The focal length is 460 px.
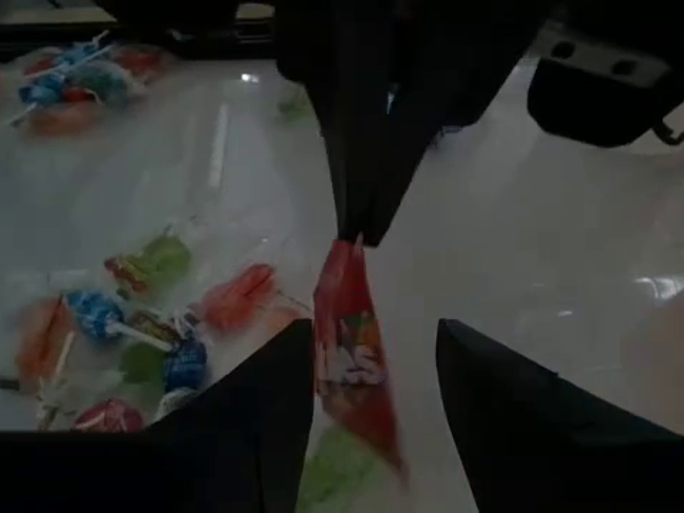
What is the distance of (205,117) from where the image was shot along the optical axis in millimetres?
392

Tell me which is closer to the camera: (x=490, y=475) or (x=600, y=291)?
(x=490, y=475)

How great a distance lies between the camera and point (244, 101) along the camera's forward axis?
0.412 m

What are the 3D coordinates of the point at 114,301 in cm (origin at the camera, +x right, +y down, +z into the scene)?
(-11.6, 2.3, 23.5)

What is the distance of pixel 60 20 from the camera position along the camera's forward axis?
0.499 m

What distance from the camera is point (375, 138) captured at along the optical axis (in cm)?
10.6

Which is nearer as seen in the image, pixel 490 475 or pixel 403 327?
pixel 490 475

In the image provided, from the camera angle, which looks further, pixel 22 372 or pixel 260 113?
pixel 260 113

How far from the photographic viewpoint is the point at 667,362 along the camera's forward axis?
235 millimetres

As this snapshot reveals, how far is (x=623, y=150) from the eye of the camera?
0.367 meters

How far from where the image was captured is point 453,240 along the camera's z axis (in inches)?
11.56

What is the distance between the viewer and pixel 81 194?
0.313 meters

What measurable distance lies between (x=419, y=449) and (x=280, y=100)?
323 millimetres

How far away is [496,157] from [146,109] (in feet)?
0.973

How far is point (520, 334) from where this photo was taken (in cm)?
24.4

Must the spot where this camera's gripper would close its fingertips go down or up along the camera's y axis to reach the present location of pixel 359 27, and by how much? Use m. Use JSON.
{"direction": "up", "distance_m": 0.072}

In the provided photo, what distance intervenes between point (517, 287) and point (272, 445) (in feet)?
0.765

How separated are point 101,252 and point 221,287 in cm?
7.9

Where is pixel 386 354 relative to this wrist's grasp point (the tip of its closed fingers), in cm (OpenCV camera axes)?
(1.3, 3.0, 12.3)

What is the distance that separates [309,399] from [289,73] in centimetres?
10.2

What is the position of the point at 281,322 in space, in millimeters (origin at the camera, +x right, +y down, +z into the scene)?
(-32, 35, 243)

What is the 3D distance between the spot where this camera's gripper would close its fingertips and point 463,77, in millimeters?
71

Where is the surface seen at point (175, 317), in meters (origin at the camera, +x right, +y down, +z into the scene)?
(-0.085, 0.031, 0.237)

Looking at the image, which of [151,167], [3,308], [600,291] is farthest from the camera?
[151,167]

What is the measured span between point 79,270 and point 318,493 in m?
0.182

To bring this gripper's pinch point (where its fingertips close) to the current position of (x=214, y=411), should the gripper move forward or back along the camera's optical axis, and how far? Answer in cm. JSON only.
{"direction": "back", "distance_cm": 4.7}

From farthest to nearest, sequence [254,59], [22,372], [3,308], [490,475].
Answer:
[254,59], [3,308], [22,372], [490,475]
